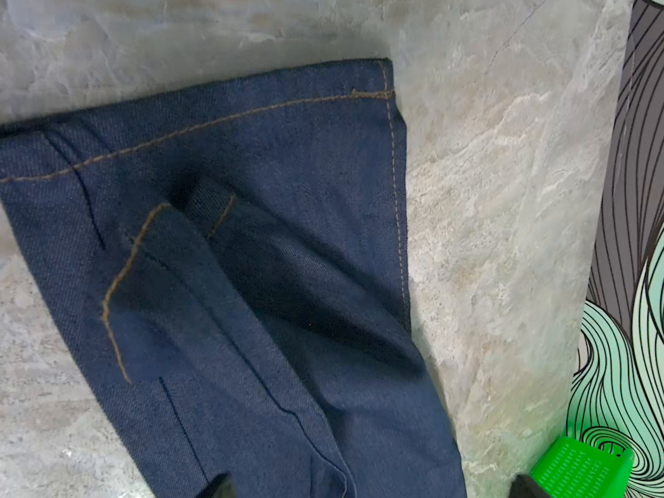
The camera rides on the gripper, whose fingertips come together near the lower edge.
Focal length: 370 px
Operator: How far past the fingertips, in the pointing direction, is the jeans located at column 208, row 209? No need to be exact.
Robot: 0.08 meters forward.
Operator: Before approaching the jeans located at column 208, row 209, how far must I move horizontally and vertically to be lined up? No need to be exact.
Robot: Go 0.06 meters to the left and 0.04 meters up.
